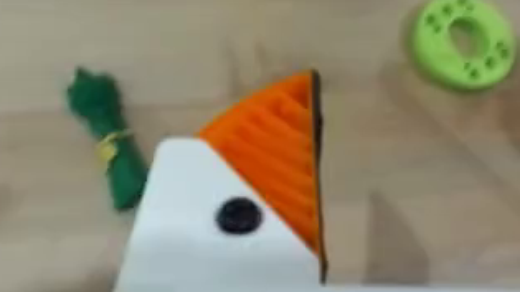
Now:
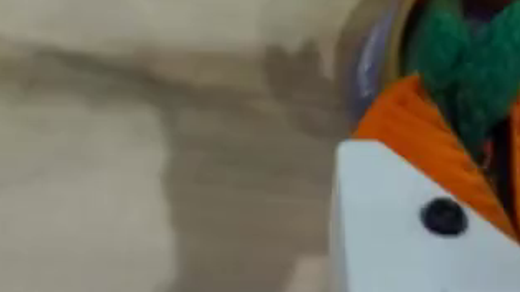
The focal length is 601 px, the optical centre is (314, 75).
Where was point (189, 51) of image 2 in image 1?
out of view
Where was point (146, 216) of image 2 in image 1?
[59, 49]
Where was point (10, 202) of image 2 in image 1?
out of view
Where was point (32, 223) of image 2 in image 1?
out of view
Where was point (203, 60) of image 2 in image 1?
out of view
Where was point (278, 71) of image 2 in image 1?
out of view
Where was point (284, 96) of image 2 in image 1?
out of view
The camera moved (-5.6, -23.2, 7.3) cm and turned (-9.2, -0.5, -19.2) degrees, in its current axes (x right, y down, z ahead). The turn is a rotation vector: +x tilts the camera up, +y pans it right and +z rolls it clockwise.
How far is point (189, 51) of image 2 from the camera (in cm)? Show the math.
In image 1: out of view, so can't triangulate
Depth ≈ 37.8 cm
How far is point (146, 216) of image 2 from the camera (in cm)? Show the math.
In image 1: (59, 49)
Lens distortion: small
Corrected for the turn = (59, 49) rotated by (9.2, 0.5, 19.2) degrees = (97, -132)
Parallax in y = -132 - 216 = -348 px
Pixels from centre = -132 - 75 = -207 px
Depth = (focal length · move down - pixels from centre · move ahead) / parallax = (601 · (-23.2) - (-207) · 7.3) / (-348) = (-13943.2 - (-1511.1)) / (-348) = -12432.1 / (-348) = 35.7 cm
